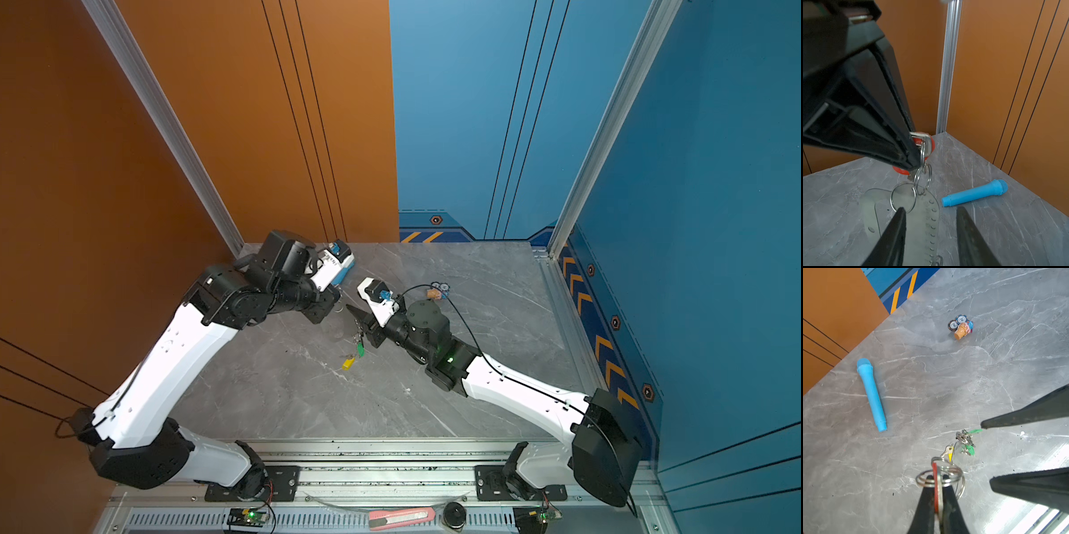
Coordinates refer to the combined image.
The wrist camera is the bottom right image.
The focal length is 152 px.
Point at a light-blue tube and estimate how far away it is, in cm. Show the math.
Pixel: (872, 395)
Edge pixels: (861, 358), (886, 430)
Size in pixels = sqrt((886 - 861)**2 + (430 - 358)**2) = 76 px
Actual size ~ 23.2 cm
Distance from the camera = focal length * actual size / size in pixels = 152 * 23.2 / 76 = 46.4 cm
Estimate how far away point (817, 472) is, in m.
0.47
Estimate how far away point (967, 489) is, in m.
0.39
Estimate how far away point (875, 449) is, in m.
0.46
